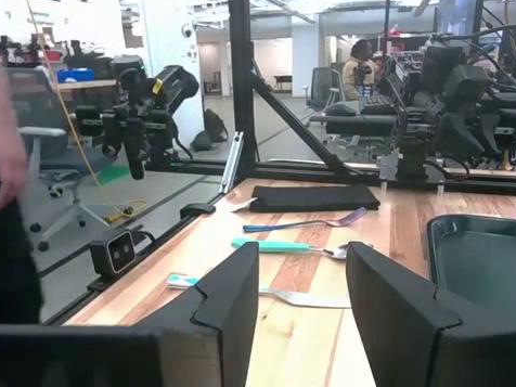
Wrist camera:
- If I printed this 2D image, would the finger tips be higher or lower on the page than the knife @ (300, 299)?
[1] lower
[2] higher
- [2]
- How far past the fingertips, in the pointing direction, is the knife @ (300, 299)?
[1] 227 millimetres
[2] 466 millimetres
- [1]
